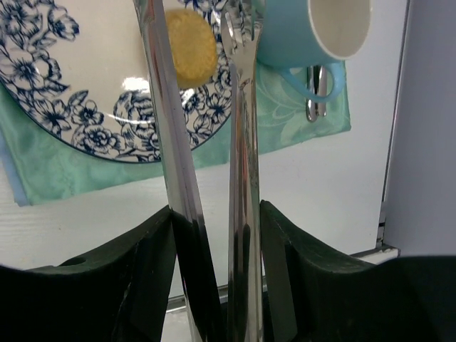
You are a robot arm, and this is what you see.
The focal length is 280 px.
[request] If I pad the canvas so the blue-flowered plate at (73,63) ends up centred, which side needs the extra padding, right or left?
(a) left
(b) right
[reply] a
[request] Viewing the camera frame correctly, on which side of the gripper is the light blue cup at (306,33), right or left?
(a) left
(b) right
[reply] b
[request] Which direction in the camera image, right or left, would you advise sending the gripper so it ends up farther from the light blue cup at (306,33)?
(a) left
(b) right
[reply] a
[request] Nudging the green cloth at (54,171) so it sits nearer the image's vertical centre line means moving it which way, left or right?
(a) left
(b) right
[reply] b
